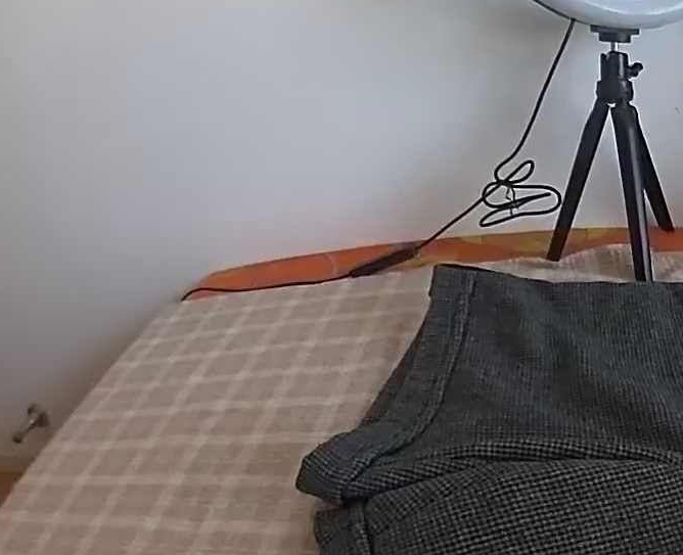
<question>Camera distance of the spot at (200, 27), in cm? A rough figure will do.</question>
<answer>65 cm</answer>
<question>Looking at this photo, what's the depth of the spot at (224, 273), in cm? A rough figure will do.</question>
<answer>75 cm</answer>
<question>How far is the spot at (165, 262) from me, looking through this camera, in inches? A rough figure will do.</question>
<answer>31 in</answer>
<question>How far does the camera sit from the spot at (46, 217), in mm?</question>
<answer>822 mm</answer>
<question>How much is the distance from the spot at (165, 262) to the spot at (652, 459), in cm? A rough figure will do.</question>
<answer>67 cm</answer>
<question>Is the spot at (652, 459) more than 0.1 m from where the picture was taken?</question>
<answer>yes</answer>
